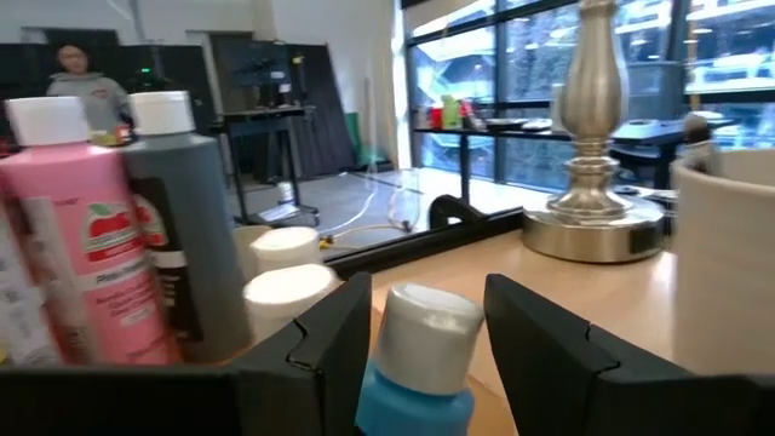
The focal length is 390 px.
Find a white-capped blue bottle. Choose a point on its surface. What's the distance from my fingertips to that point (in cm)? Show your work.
Where the fingertips would meet: at (427, 290), depth ≈ 11.0 cm
White-capped blue bottle: at (415, 403), depth ≈ 9.7 cm
Forward = object depth - fingertip depth = 9.7 - 11.0 = -1.3 cm
Right of the fingertips ≈ -0.4 cm
Down from the fingertips ≈ 2.6 cm
Distance = √(forward² + right² + down²) = √((-1.3)² + (-0.4)² + 2.6²) = 2.9 cm
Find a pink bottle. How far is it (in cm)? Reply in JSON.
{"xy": [63, 175], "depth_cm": 18.5}
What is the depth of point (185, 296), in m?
0.23
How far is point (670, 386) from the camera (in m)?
0.04
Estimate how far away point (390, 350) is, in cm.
10.0
